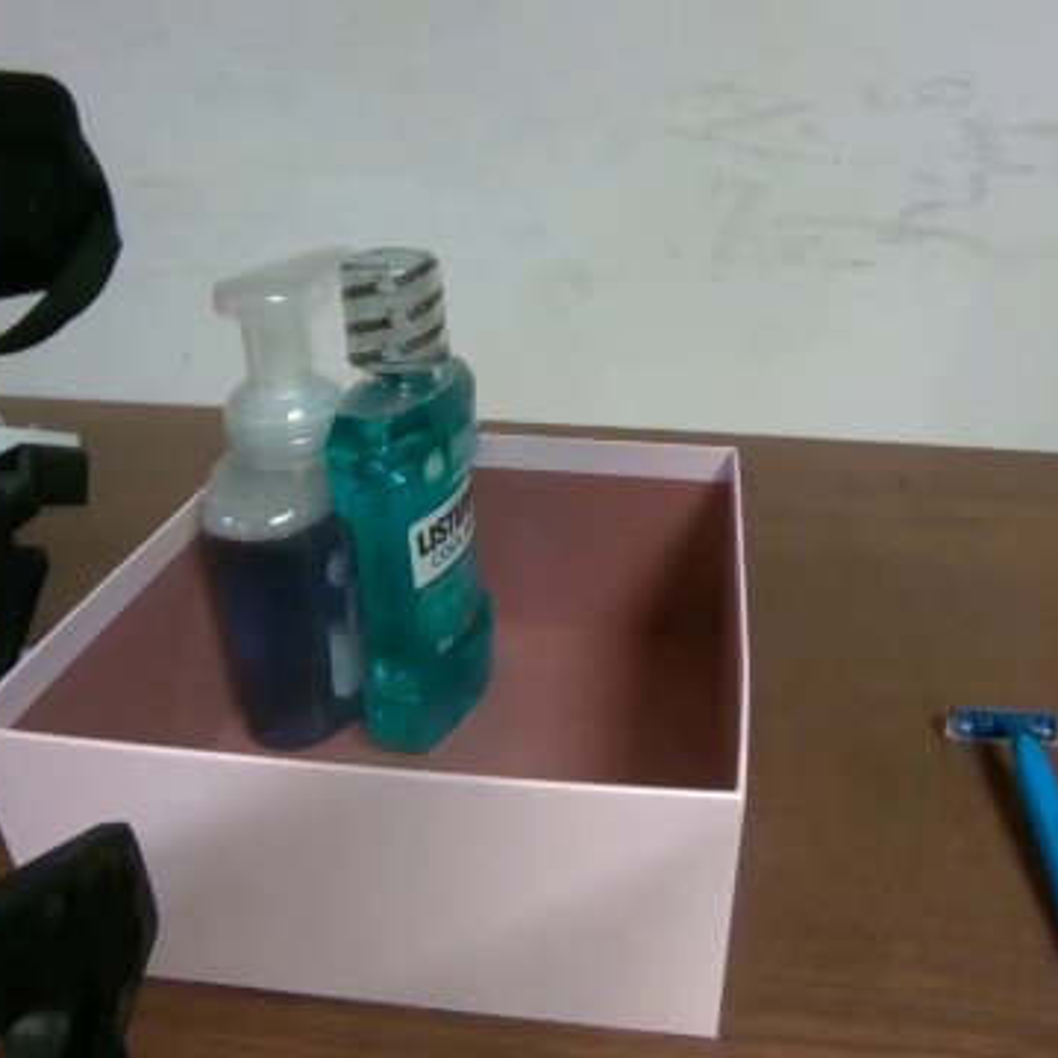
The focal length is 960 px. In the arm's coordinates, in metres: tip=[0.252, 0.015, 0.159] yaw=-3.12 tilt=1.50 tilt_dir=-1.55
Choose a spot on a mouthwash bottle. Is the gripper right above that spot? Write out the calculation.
Mouthwash bottle: at (404, 430)
Spot straight below the gripper: below the image
Offset right in the image ≈ -0.065 m
Offset up in the image ≈ 0.212 m
Image right, in the arm's axes = (cos(yaw), sin(yaw)) = (cos(-3.12), sin(-3.12)) = (-1.000, -0.022)
Image up, in the arm's axes = (-sin(yaw), cos(yaw)) = (0.022, -1.000)
Move = offset right × image right + offset up × image up = -0.065 × (-1.000, -0.022) + 0.212 × (0.022, -1.000) = (0.070, -0.211) m
Target = tip + move = (0.252, 0.015) + (0.070, -0.211) = (0.322, -0.196) m
Distance to move = √(0.070² + (-0.211)²) = 0.222 m
Lined up (within 0.02 m)? 0.222 ≥ 0.02, so no
